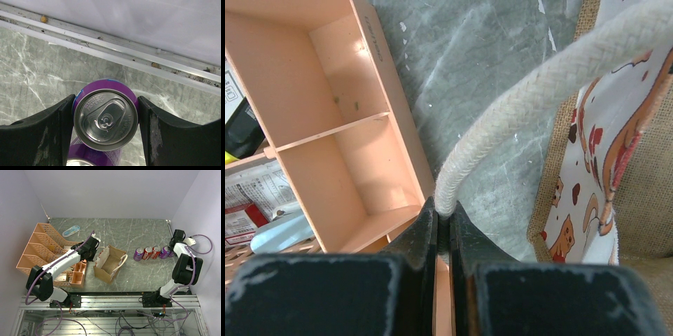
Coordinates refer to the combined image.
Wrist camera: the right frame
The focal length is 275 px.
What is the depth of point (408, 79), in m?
0.226
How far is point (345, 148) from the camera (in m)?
0.225
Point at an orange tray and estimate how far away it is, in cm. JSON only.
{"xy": [316, 77], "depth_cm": 21.9}
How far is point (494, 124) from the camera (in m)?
0.081
